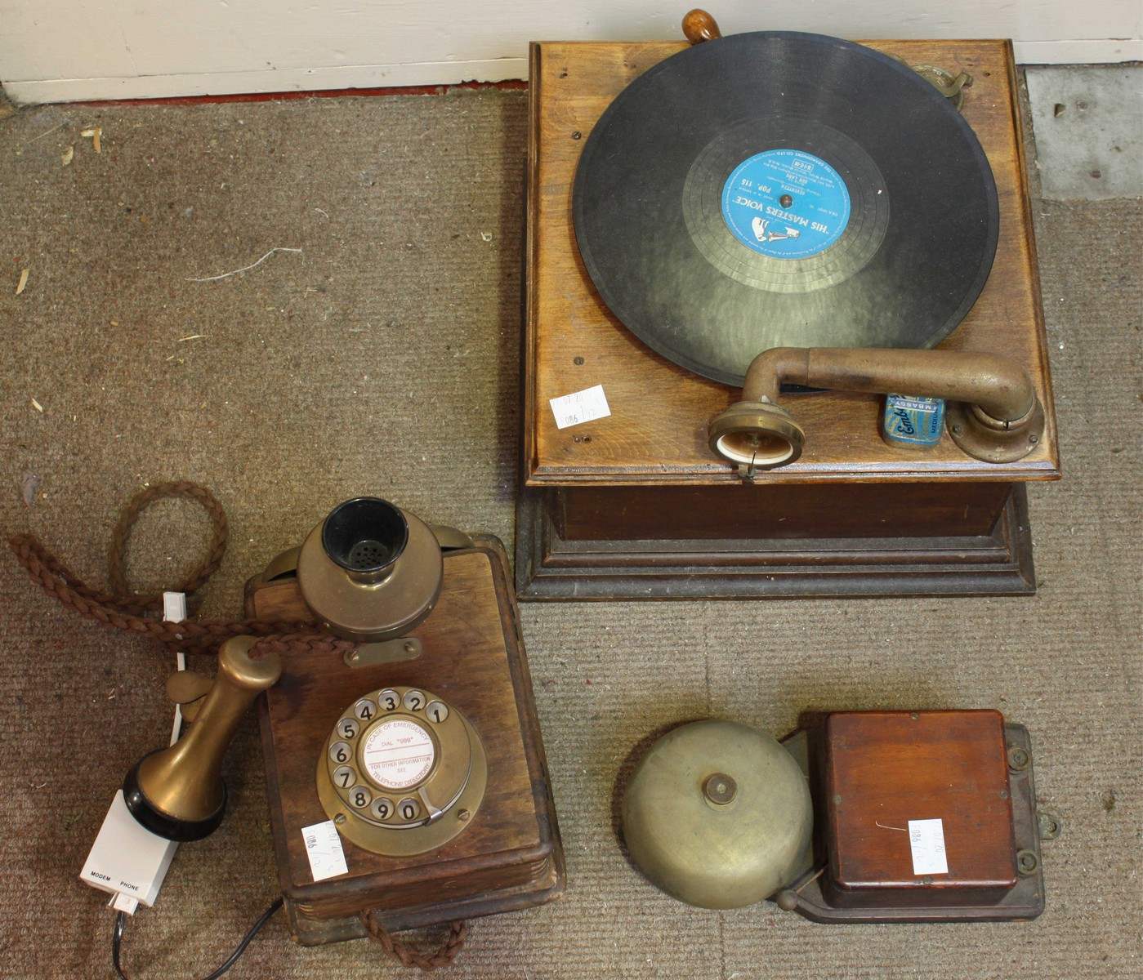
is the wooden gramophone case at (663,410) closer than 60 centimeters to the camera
no

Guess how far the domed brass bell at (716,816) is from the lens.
98.0 centimeters

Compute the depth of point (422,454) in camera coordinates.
114.0 centimeters

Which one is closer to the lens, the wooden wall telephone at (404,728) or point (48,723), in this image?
the wooden wall telephone at (404,728)

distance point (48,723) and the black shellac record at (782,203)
58.4 centimeters

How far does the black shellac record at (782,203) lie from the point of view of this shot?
95.6 centimeters

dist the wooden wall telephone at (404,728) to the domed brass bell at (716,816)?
20.1 centimeters

